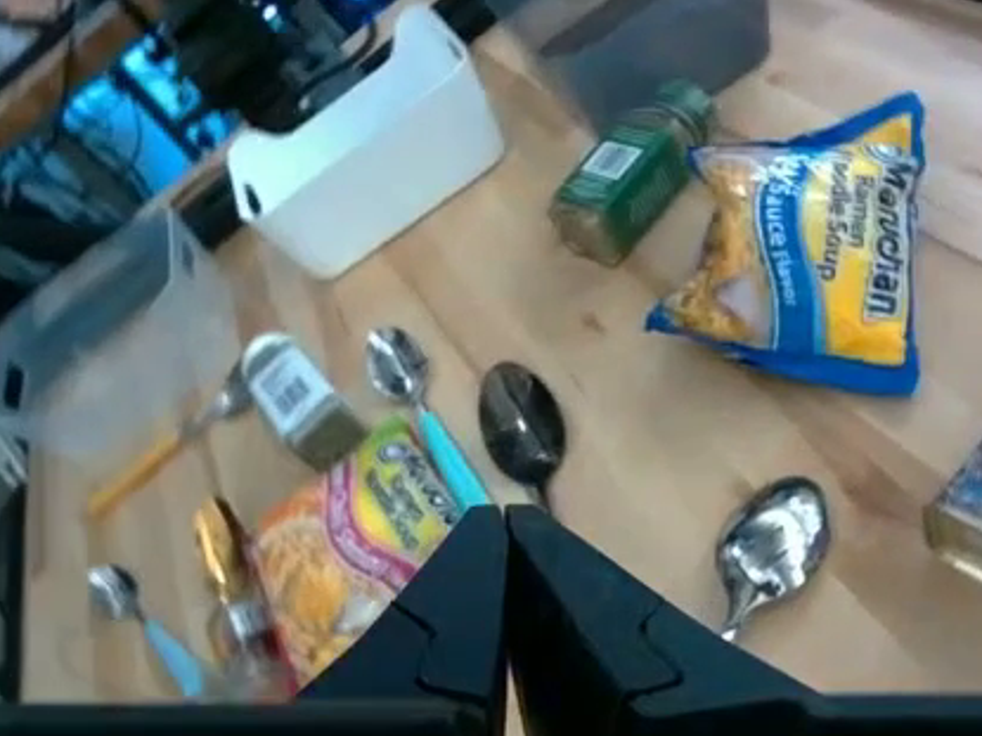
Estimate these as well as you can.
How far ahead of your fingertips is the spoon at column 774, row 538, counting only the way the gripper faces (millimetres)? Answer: 183 mm.
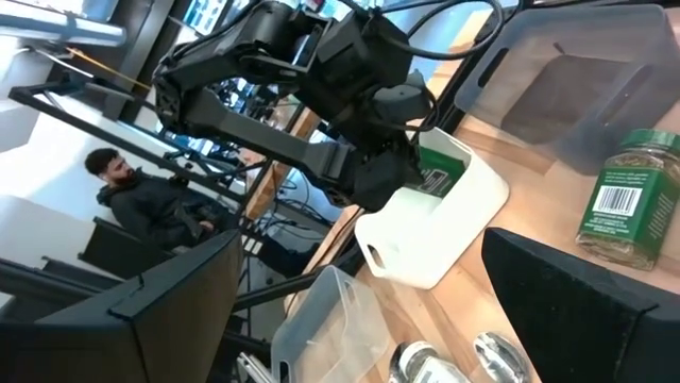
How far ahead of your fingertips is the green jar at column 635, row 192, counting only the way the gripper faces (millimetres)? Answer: 153 mm.
